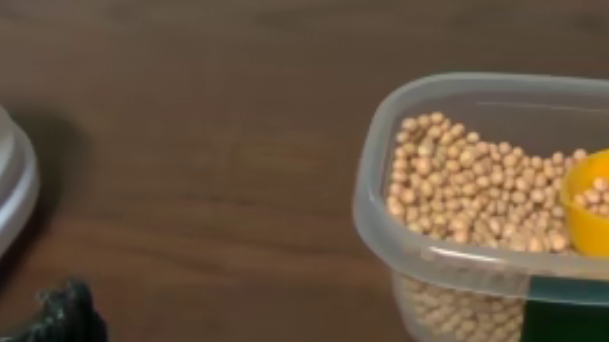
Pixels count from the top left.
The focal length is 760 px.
(1) Quick sanity check: the surface at (38, 252) more than 20 centimetres out from the camera?
(A) No (B) Yes
Solution: (B) Yes
(2) What's the depth of the container at (428, 266) in this frame?
(A) 46 centimetres (B) 24 centimetres
Solution: (B) 24 centimetres
(3) Need to know the nearer one: the surface at (398, 278) or the surface at (405, 26).
(A) the surface at (398, 278) (B) the surface at (405, 26)
Solution: (A) the surface at (398, 278)
(4) Which is closer to the camera if you compare the surface at (542, 98) and the surface at (540, 266)?
(A) the surface at (542, 98) (B) the surface at (540, 266)
Solution: (B) the surface at (540, 266)
(5) I want to know how far the surface at (94, 131) is from the camera.
(A) 44 centimetres (B) 26 centimetres (C) 15 centimetres (D) 74 centimetres
Solution: (A) 44 centimetres
